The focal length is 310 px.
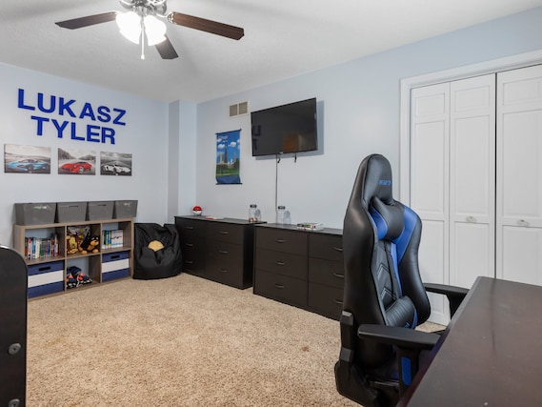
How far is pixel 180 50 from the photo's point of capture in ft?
9.90

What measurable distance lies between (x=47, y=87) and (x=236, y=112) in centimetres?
222

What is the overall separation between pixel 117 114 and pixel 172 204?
1444 millimetres

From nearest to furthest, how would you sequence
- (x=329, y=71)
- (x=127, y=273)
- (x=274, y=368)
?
(x=274, y=368) < (x=329, y=71) < (x=127, y=273)

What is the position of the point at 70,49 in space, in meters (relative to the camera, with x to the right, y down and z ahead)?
(-1.91, -1.47, 3.03)

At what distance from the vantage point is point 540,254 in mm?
2318

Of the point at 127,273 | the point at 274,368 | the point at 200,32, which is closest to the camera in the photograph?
the point at 274,368

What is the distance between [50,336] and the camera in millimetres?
2473

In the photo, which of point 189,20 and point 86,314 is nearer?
point 189,20

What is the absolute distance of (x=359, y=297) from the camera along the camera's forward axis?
114 centimetres

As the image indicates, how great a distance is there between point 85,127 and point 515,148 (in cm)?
456

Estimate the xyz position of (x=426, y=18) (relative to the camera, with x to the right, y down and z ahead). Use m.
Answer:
(1.22, -1.45, 2.44)

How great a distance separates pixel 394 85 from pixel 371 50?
416 mm

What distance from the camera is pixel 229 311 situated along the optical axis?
3.03 meters

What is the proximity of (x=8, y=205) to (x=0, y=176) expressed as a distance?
1.02 feet

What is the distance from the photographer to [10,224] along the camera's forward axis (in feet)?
11.4

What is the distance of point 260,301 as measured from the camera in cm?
332

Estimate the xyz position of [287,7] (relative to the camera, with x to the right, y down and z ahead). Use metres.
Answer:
(0.12, -1.44, 2.31)

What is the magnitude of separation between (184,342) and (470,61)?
3.18 metres

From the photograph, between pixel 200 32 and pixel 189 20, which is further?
pixel 200 32

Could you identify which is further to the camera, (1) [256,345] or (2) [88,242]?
(2) [88,242]

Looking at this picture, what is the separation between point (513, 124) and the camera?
2407 millimetres

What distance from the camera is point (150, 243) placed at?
4.27m
